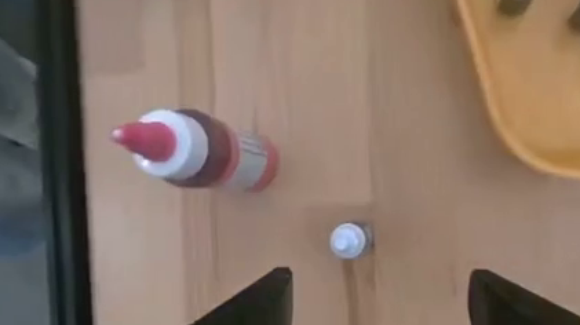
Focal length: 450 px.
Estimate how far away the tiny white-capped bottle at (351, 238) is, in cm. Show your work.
Physical size ≈ 1.9 cm
Edge pixels: (351, 222), (351, 259)
Size in pixels = 259 - 222 = 37 px
Depth = focal length × physical size / size in pixels = 450 × 1.9 / 37 = 23.1 cm
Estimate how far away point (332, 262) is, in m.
0.263
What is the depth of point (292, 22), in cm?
26.2
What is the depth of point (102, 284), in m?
0.294
